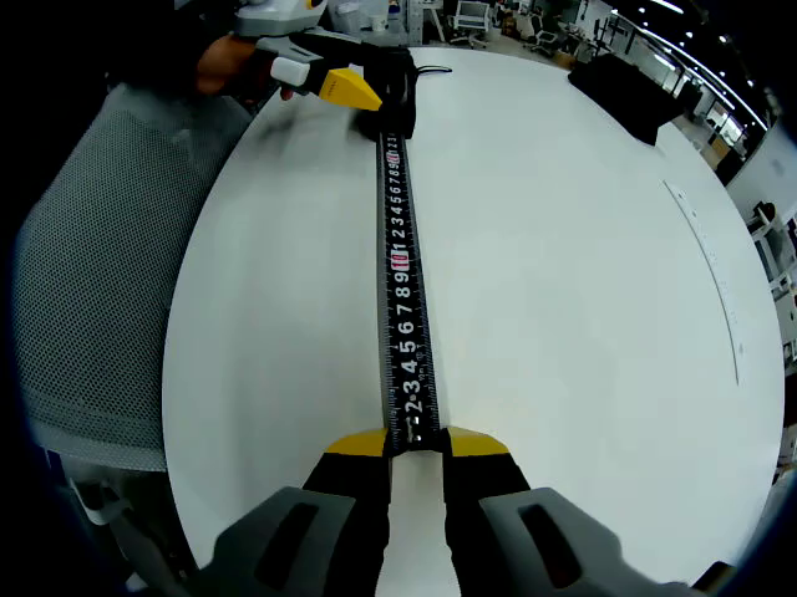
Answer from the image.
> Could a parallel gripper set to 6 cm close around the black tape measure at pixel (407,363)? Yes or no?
yes
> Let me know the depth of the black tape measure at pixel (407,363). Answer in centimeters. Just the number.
12.6
